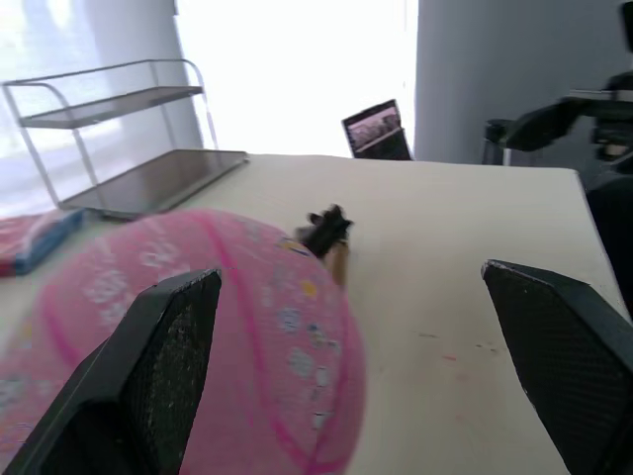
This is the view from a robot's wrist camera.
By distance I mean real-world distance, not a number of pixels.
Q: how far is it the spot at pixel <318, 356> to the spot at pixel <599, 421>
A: 0.103 m.
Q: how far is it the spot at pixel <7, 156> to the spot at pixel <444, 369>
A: 0.779 m.
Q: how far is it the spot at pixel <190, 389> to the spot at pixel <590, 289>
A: 0.080 m.
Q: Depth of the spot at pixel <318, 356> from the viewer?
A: 0.154 m.
